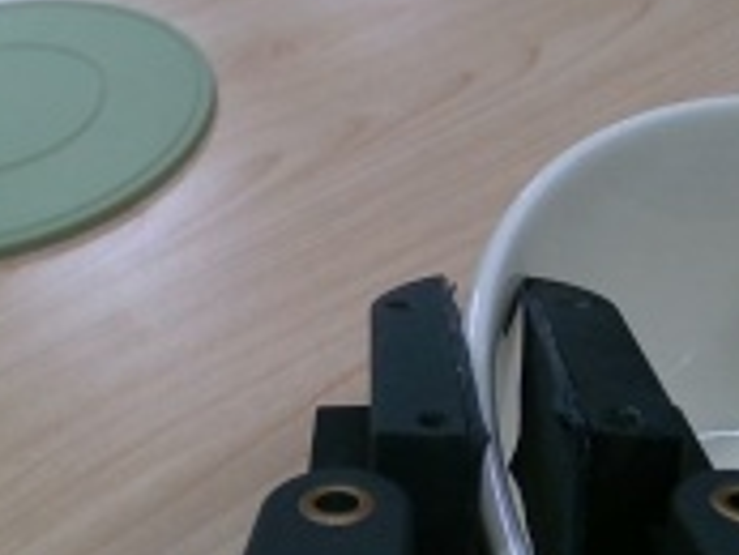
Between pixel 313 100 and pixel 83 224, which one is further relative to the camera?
pixel 313 100

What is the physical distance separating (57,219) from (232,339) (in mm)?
76

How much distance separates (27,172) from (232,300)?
0.302 ft

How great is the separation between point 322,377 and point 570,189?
0.480ft

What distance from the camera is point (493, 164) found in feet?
1.028

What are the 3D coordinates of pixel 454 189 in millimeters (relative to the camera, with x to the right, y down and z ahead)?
(28, -29, 304)

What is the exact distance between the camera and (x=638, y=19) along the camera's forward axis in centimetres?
38.1

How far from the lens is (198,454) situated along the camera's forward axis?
0.760ft

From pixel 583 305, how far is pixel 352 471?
34 millimetres

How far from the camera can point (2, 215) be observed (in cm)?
29.4

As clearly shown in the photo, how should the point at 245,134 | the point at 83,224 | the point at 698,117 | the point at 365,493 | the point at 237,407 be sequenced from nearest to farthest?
the point at 365,493 < the point at 698,117 < the point at 237,407 < the point at 83,224 < the point at 245,134

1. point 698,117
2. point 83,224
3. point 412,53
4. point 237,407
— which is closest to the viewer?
point 698,117

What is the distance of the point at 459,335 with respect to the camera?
0.303 ft

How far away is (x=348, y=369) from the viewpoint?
25.0cm

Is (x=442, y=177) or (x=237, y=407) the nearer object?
(x=237, y=407)

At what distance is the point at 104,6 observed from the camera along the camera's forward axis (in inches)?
15.37

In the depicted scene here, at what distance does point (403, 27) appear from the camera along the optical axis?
38.0 centimetres

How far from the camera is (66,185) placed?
0.998 feet

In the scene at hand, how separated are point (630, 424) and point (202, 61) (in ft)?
1.013

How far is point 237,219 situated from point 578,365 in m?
0.224

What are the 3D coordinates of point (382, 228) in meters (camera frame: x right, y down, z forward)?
(0.004, -0.015, 0.291)

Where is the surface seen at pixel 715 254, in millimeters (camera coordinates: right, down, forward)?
(52, -4, 137)
